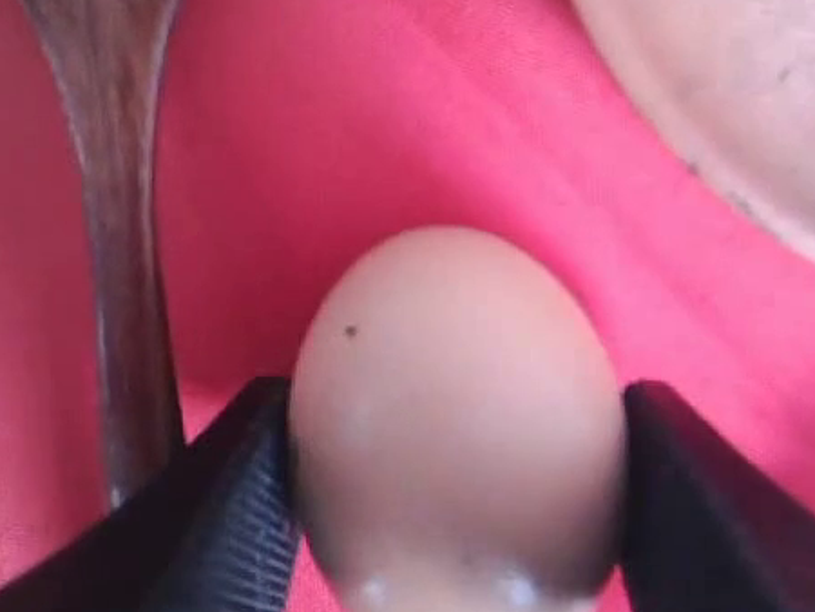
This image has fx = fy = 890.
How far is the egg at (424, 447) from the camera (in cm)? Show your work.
Real size ≈ 3.9 cm
Edge pixels: (292, 447), (625, 447)
Size in pixels = 625 - 292 = 333 px
Depth = focal length * real size / size in pixels = 890 * 3.9 / 333 = 10.4 cm
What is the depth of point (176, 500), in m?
0.085
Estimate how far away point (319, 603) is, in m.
0.135
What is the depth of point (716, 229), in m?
0.120
